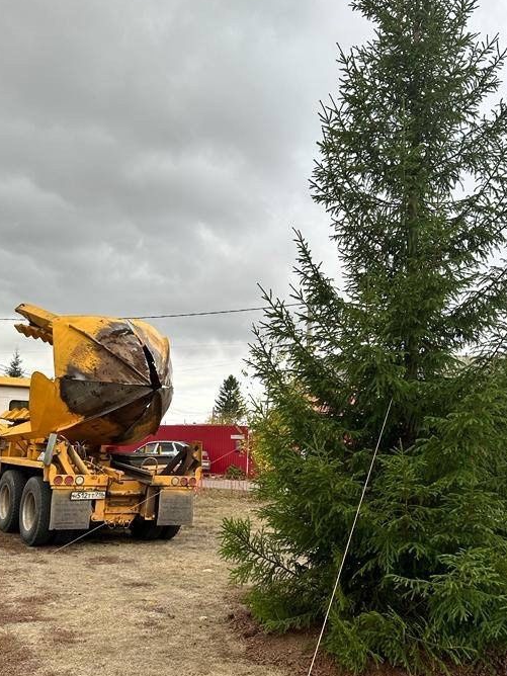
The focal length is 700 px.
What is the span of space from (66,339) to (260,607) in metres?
6.18

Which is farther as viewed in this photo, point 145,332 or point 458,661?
point 145,332

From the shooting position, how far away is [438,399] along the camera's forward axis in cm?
535

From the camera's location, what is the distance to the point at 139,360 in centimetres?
1122

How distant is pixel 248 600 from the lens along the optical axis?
20.1 ft

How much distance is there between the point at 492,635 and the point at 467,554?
679mm

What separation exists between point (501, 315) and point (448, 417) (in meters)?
1.18

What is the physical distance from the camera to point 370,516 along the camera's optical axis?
16.6 ft

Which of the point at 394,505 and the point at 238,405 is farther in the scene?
the point at 238,405

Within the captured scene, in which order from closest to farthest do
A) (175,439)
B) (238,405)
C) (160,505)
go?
(238,405) → (160,505) → (175,439)

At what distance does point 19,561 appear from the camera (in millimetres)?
9854

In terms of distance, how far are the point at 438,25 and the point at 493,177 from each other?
1.44 meters

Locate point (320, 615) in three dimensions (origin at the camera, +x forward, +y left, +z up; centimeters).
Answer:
(583, -56, -231)

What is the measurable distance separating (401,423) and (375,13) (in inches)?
147

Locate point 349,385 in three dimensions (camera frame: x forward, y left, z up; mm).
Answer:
(5739, -795, -388)

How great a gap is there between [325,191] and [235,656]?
401cm

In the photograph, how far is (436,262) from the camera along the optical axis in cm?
565

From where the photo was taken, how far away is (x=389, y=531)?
16.5ft

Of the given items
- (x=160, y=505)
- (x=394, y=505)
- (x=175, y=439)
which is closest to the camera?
(x=394, y=505)

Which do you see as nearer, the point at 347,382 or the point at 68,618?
the point at 347,382

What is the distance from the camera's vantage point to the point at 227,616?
707cm

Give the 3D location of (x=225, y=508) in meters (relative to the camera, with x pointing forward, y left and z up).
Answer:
(19.11, 0.77, -4.66)

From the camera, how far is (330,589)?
559cm
